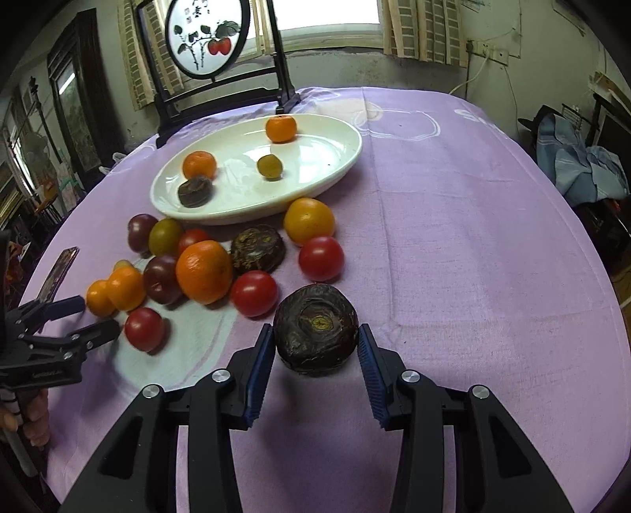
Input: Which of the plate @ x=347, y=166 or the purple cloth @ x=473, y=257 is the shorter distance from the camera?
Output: the purple cloth
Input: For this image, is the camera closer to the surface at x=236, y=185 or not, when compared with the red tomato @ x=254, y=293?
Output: nope
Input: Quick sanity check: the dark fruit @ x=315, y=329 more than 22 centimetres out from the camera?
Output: nope
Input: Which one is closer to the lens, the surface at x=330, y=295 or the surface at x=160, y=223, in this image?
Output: the surface at x=330, y=295
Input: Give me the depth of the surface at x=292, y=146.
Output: 29.9 centimetres
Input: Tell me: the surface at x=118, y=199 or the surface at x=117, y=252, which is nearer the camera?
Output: the surface at x=117, y=252
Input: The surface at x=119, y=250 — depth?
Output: 22.3 centimetres
